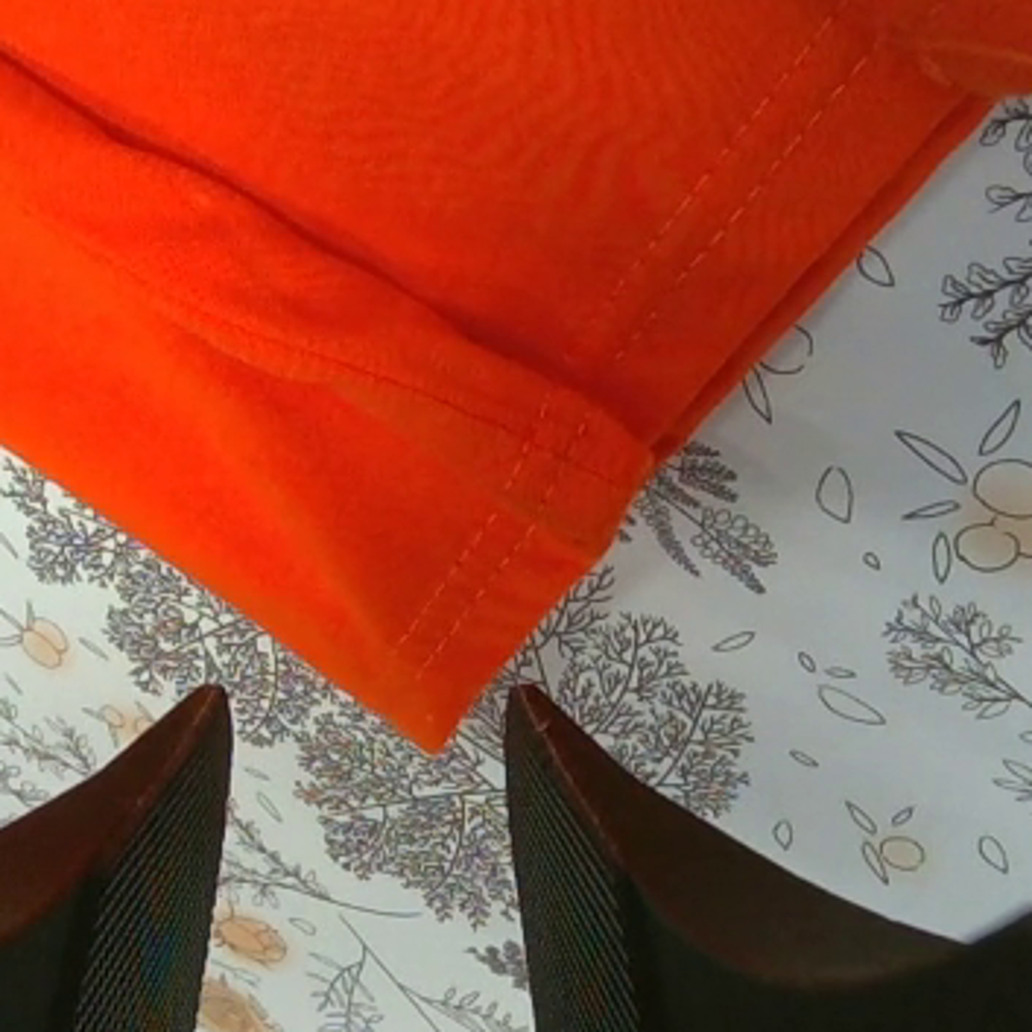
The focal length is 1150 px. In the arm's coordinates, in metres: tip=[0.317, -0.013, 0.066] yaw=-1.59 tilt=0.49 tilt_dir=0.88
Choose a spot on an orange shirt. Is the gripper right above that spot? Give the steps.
Orange shirt: at (346, 200)
Going straight down, the gripper lands at: (476, 542)
Offset right in the image ≈ -0.025 m
Offset up in the image ≈ 0.050 m
Image right, in the arm's axes = (cos(yaw), sin(yaw)) = (cos(-1.59), sin(-1.59)) = (-0.019, -1.000)
Image up, in the arm's axes = (-sin(yaw), cos(yaw)) = (1.000, -0.019)
Move = offset right × image right + offset up × image up = -0.025 × (-0.019, -1.000) + 0.050 × (1.000, -0.019) = (0.050, 0.024) m
Goal = tip + move = (0.317, -0.013) + (0.050, 0.024) = (0.367, 0.011) m
Length of the move = √(0.050² + 0.024²) = 0.055 m
Lined up (within 0.02 m)? 0.055 ≥ 0.02, so no
